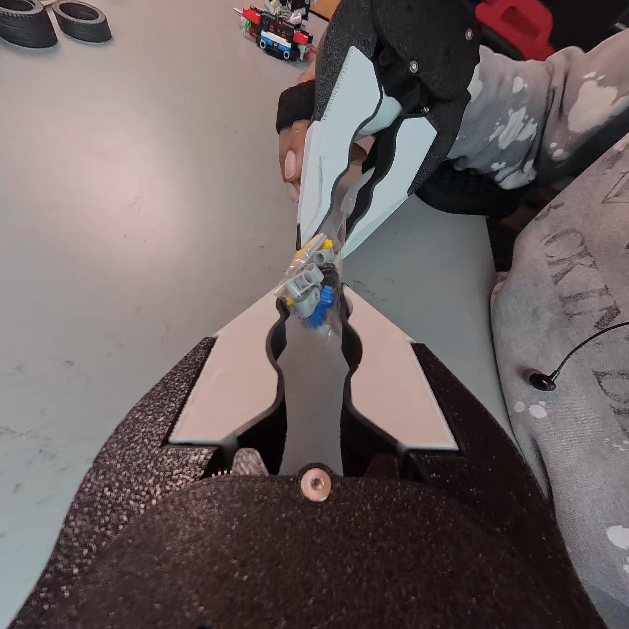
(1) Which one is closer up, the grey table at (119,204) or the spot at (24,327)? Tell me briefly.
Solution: The spot at (24,327), it seems.
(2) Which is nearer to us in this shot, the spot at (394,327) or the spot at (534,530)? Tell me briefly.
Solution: Should be the spot at (534,530).
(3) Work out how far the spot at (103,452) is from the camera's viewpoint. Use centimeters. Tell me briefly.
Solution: About 6.1 centimeters.
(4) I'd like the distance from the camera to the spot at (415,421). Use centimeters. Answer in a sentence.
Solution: I'd estimate 6.8 centimeters.
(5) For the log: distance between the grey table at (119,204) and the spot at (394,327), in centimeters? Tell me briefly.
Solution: Looks like 21.7 centimeters.
